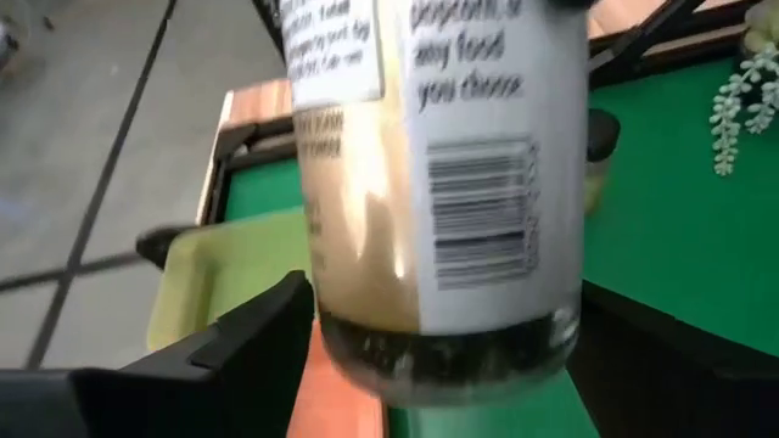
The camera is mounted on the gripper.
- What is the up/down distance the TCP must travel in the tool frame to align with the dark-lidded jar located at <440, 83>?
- up: 5 cm
